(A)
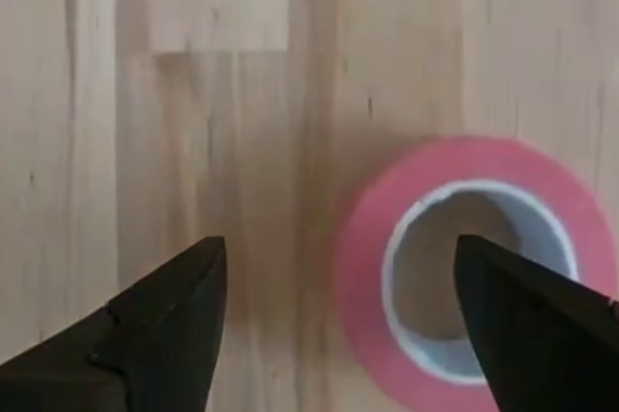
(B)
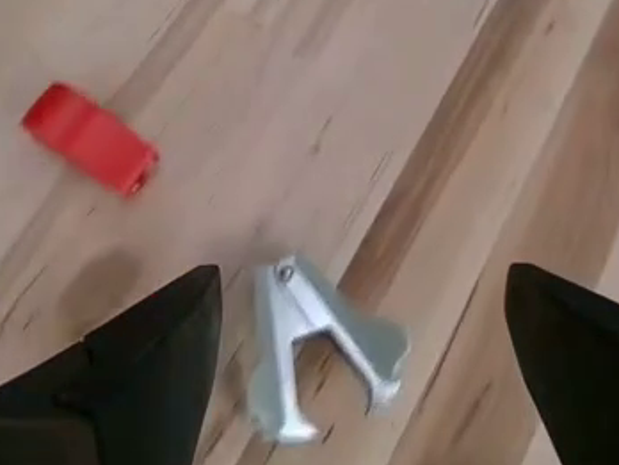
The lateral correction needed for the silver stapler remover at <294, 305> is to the left.
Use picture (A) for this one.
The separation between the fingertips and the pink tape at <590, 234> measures 5.4 cm.
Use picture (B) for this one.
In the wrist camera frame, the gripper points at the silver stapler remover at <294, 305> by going down.
